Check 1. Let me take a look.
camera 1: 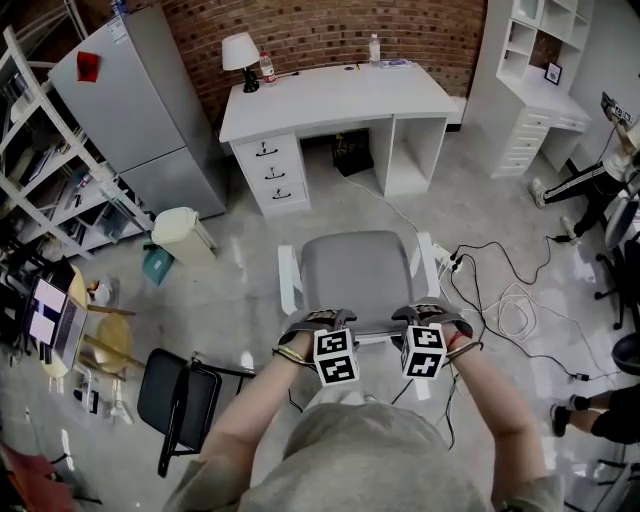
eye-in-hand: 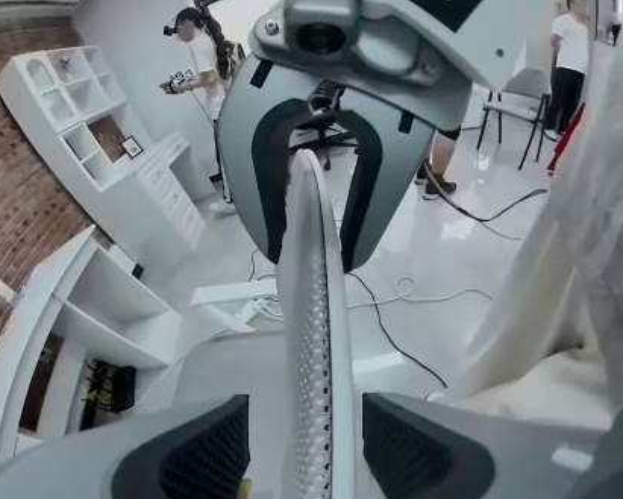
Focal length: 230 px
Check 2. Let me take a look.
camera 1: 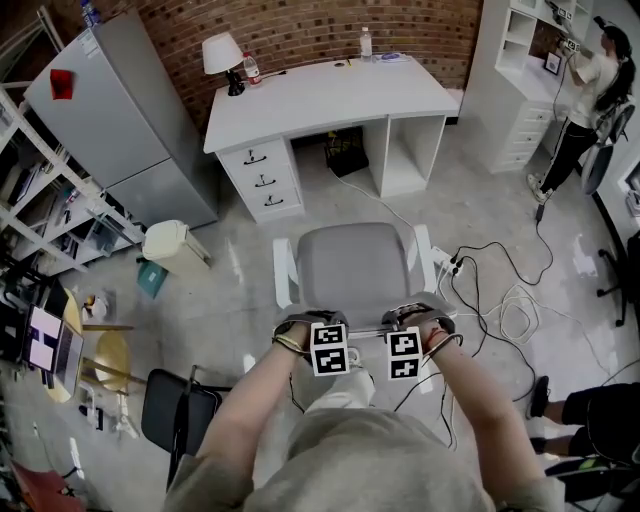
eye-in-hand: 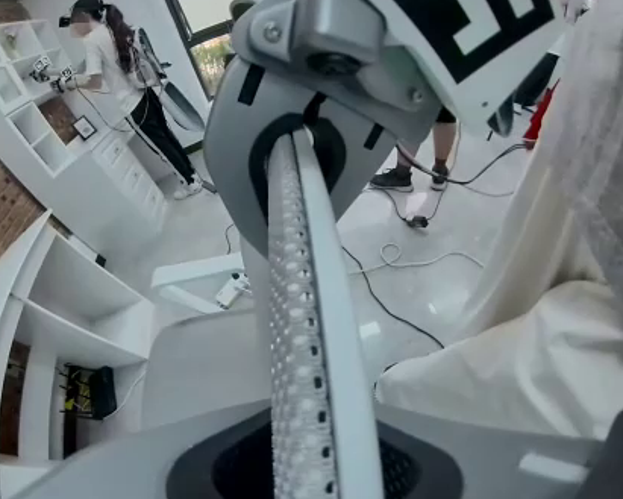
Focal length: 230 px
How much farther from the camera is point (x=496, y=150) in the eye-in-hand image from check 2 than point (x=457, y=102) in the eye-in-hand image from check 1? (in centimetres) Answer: 147.1
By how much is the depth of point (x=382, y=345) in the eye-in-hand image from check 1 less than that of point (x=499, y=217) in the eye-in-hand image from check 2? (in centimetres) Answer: 25.3
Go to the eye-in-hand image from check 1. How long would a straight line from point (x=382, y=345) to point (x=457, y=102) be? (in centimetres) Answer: 95.5
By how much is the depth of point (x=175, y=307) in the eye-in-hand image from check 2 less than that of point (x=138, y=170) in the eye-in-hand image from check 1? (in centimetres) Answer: 17.1
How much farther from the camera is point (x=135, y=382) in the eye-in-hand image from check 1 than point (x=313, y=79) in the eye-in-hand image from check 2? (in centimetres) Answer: 92.0
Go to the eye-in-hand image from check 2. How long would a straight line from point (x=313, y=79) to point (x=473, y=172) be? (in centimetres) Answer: 181.0
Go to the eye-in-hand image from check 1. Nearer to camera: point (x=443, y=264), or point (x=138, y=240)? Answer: point (x=443, y=264)
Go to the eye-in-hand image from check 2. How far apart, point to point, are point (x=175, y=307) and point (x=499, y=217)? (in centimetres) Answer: 192.0
